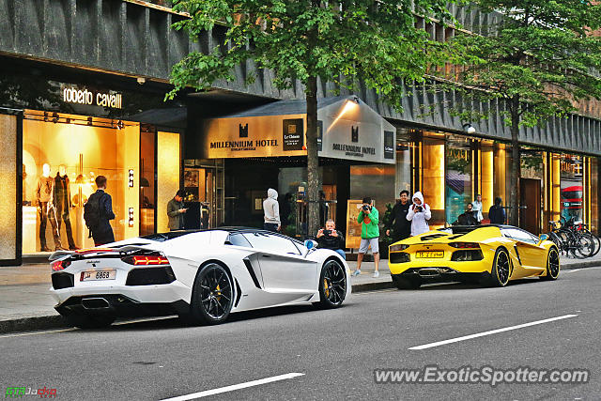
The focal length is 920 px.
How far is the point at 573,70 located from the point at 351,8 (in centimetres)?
1519

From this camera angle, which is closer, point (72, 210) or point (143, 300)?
point (143, 300)

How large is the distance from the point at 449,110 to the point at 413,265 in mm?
16446

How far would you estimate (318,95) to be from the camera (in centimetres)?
2672

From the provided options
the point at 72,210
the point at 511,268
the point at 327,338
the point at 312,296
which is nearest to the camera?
the point at 327,338

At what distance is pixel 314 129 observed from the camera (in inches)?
743

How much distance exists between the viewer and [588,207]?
50531mm

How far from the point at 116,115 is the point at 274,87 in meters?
4.82

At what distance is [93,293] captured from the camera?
1056 centimetres

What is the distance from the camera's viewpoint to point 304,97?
26.2 meters

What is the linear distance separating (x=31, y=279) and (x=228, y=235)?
20.7 feet

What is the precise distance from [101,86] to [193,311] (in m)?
12.0

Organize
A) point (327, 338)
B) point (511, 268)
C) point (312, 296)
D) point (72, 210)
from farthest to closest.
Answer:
point (72, 210) → point (511, 268) → point (312, 296) → point (327, 338)

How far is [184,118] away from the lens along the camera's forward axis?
24500 mm

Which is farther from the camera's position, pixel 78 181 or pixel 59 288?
pixel 78 181

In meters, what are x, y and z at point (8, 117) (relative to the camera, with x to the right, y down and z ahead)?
(-6.25, -1.77, 19.67)

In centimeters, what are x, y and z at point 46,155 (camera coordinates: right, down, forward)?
(-583, -103, 2106)

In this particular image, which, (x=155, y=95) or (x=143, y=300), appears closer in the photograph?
(x=143, y=300)

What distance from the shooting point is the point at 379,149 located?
25594 mm

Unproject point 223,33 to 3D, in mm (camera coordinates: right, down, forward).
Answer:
(-1940, -4238, 23281)

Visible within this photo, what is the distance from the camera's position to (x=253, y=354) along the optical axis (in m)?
8.53

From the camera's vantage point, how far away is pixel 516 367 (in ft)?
24.8

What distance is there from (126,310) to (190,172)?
564 inches
